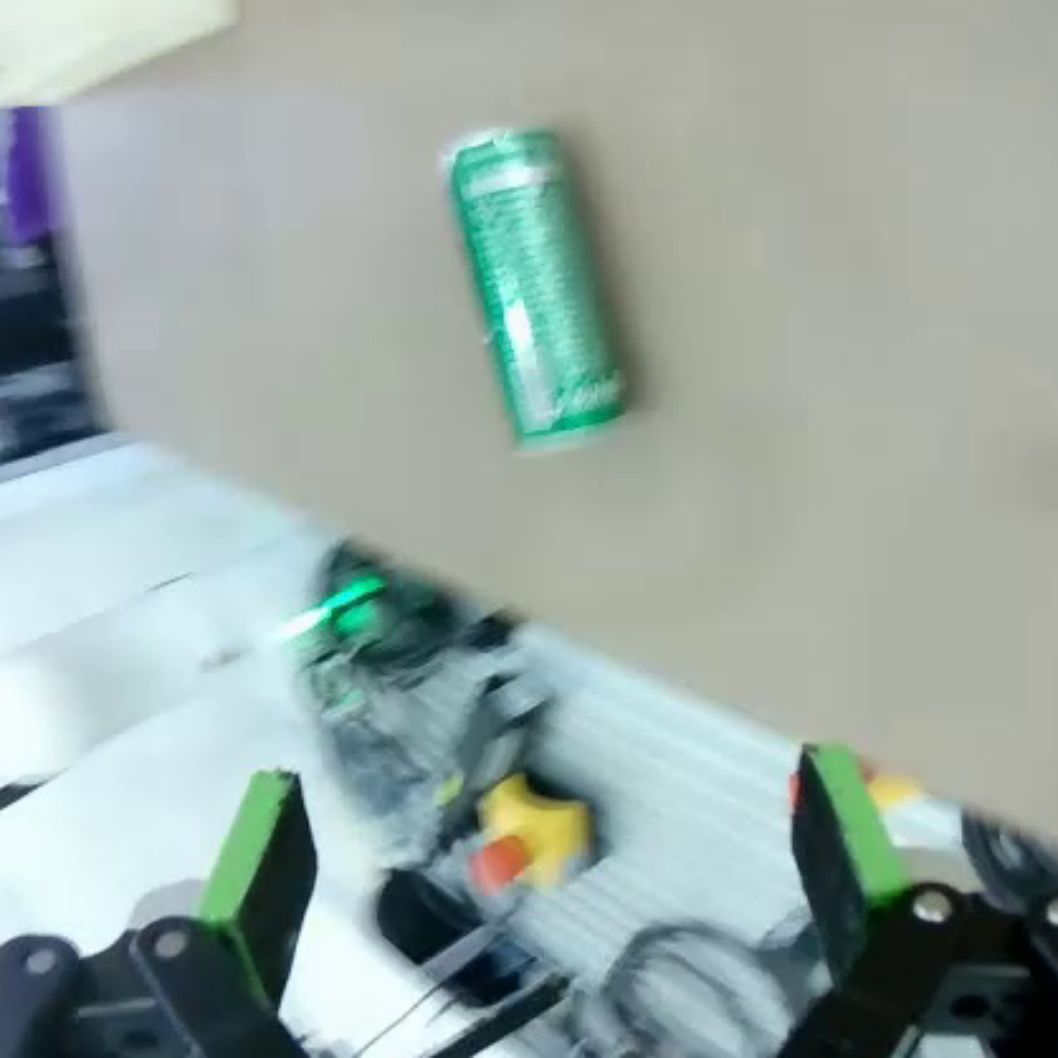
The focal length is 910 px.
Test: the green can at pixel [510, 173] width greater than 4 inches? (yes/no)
no
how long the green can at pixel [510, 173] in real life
5.2 inches
